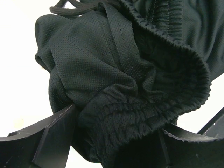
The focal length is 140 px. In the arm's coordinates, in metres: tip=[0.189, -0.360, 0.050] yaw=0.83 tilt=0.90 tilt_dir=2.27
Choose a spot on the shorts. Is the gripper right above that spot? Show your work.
Shorts: pixel (118, 87)
Spot straight below the gripper: (106, 107)
Error right in the picture ≈ 0.007 m
Error up in the picture ≈ 0.021 m
Picture right, in the arm's axes = (cos(yaw), sin(yaw)) = (cos(0.83), sin(0.83)) = (0.675, 0.738)
Picture up, in the arm's axes = (-sin(yaw), cos(yaw)) = (-0.738, 0.675)
Move = error right · picture right + error up · picture up = 0.007 · (0.675, 0.738) + 0.021 · (-0.738, 0.675) = (-0.011, 0.019) m
Goal = tip + move = (0.189, -0.360) + (-0.011, 0.019) = (0.178, -0.341) m
Distance to move = √((-0.011)² + 0.019²) = 0.022 m
Lined up (within 0.02 m)? 0.022 ≥ 0.02, so no
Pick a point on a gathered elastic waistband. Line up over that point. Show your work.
Gathered elastic waistband: pixel (168, 87)
Spot straight below the gripper: (106, 107)
Error right in the picture ≈ 0.051 m
Error up in the picture ≈ 0.022 m
Picture right, in the arm's axes = (cos(yaw), sin(yaw)) = (cos(0.83), sin(0.83)) = (0.675, 0.738)
Picture up, in the arm's axes = (-sin(yaw), cos(yaw)) = (-0.738, 0.675)
Move = error right · picture right + error up · picture up = 0.051 · (0.675, 0.738) + 0.022 · (-0.738, 0.675) = (0.018, 0.052) m
Goal = tip + move = (0.189, -0.360) + (0.018, 0.052) = (0.207, -0.308) m
Distance to move = √(0.018² + 0.052²) = 0.055 m
Lined up to begin with (within 0.02 m)? 0.055 ≥ 0.02, so no
